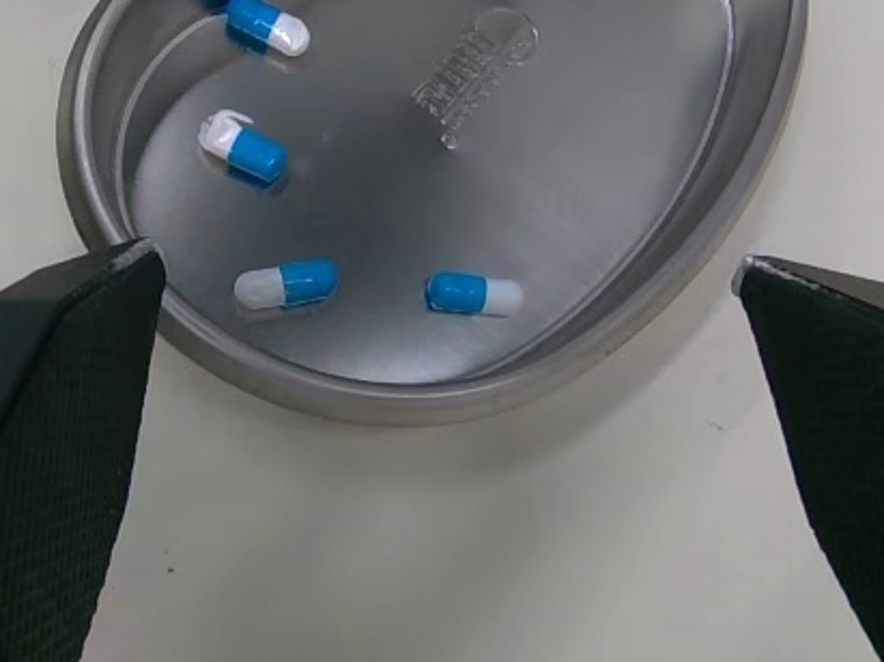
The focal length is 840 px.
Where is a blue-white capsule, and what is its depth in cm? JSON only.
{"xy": [293, 284], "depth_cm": 15.8}
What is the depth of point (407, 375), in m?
0.159
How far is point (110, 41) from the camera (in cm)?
15.1
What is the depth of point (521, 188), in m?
0.181
